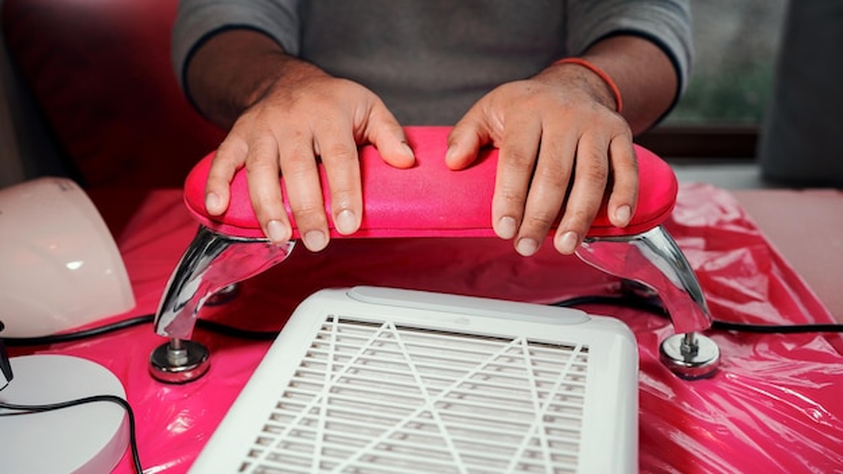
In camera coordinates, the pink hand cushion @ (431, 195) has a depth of 68 centimeters.
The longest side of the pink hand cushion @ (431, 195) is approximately 28 centimeters.
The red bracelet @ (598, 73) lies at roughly 84 centimeters from the camera.
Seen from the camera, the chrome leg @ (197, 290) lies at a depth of 72 centimeters.
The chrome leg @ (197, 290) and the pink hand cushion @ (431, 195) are 15 centimeters apart.
